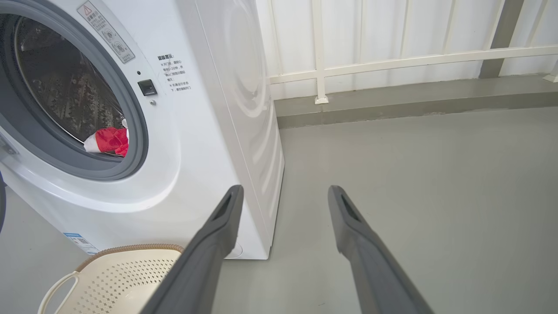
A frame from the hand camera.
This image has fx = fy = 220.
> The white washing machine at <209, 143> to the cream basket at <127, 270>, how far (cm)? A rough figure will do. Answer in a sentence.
The white washing machine at <209, 143> and the cream basket at <127, 270> are 43 cm apart.
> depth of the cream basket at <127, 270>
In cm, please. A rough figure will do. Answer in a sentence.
The depth at the cream basket at <127, 270> is 50 cm.
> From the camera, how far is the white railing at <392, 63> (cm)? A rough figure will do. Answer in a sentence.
The depth at the white railing at <392, 63> is 97 cm.
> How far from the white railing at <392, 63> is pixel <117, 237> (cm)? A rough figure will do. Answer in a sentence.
The distance separating pixel <117, 237> and the white railing at <392, 63> is roughly 121 cm.
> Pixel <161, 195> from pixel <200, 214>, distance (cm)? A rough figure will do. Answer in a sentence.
The actual distance between pixel <161, 195> and pixel <200, 214> is close to 8 cm.
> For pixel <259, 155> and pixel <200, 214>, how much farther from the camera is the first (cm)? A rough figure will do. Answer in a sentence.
In this image, pixel <259, 155> is behind pixel <200, 214> by roughly 7 cm.
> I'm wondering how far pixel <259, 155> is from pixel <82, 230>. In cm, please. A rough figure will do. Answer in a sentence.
The distance from pixel <82, 230> to pixel <259, 155> is 50 cm.
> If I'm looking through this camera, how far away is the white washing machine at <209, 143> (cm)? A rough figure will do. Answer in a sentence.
From where the picture was taken, the white washing machine at <209, 143> is about 33 cm away.
